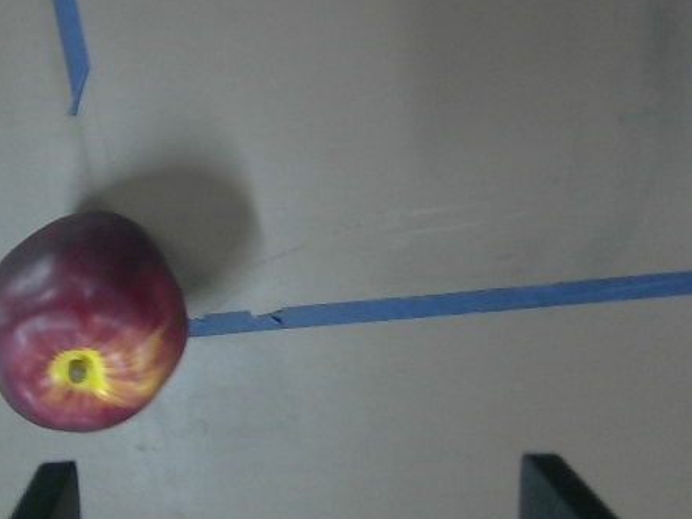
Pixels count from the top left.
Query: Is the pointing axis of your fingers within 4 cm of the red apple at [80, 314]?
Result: No
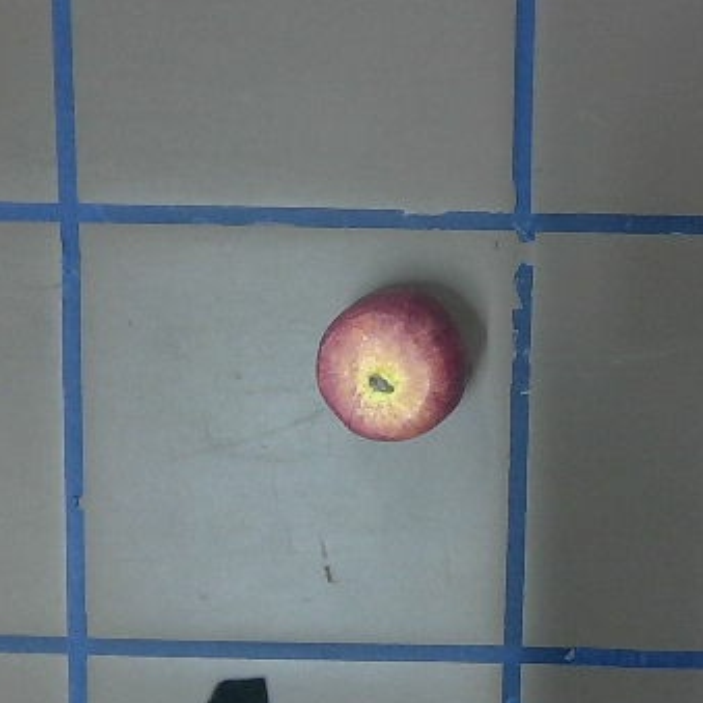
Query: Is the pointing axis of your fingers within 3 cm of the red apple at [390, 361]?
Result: No
